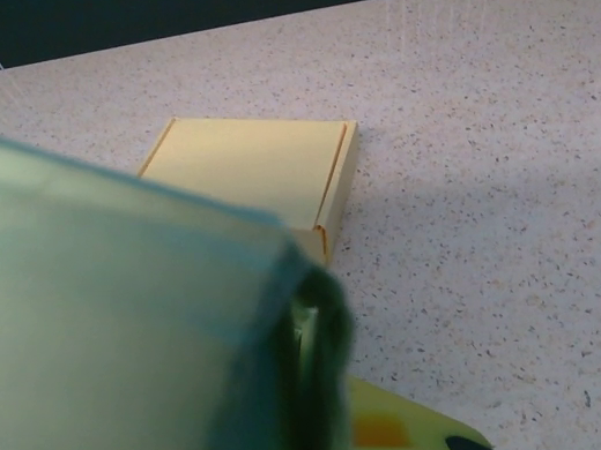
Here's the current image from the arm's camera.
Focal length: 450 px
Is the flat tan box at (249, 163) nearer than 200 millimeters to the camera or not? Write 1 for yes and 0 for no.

0

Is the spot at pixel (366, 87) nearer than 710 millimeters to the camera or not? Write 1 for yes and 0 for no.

1

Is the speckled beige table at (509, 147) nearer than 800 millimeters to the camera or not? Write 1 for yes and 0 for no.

1

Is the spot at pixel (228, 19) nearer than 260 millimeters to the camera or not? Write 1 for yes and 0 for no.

0

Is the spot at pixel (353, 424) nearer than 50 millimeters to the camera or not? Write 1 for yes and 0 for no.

0

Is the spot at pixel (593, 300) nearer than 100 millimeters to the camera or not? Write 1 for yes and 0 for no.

0

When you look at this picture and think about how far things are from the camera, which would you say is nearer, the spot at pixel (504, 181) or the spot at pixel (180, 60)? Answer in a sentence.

In the comparison between the spot at pixel (504, 181) and the spot at pixel (180, 60), the closer to the camera is the spot at pixel (504, 181).

